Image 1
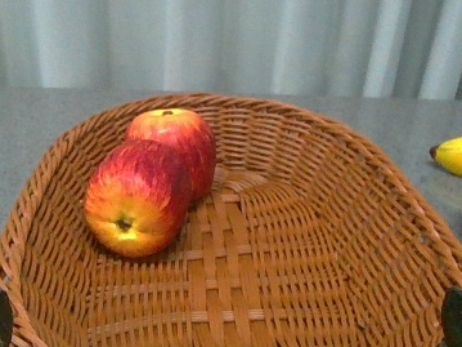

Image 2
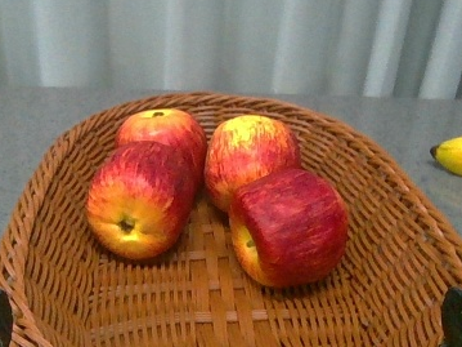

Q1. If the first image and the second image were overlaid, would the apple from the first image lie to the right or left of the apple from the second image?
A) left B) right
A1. A)

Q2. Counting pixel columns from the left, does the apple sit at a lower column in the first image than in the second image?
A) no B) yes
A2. B)

